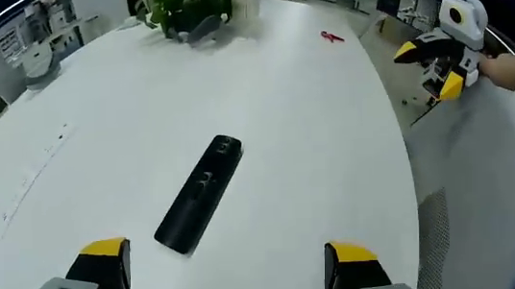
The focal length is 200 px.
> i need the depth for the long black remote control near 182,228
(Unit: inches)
Roughly 7.1 inches from the viewpoint.
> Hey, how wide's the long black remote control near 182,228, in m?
Just about 0.041 meters.
